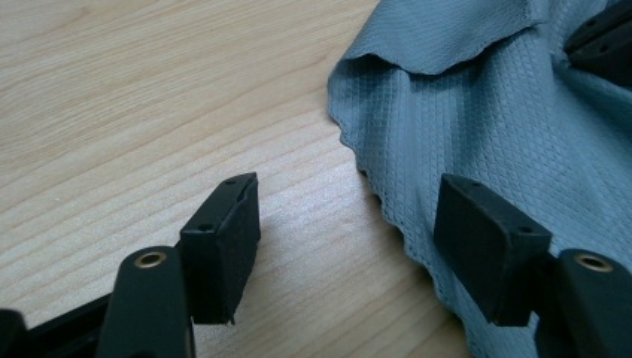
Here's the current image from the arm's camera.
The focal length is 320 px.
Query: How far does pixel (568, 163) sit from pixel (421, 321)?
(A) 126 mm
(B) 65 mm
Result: (B)
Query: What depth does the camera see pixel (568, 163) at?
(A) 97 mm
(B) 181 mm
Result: (A)
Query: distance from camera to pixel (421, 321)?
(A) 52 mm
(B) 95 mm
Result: (B)
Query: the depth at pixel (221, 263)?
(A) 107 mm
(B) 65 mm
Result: (B)
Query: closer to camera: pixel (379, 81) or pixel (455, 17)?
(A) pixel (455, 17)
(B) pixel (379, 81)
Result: (B)
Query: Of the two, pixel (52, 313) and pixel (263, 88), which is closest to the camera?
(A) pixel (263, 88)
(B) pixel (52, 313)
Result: (B)
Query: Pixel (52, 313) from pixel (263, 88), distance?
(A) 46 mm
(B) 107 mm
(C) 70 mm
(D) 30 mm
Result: (B)
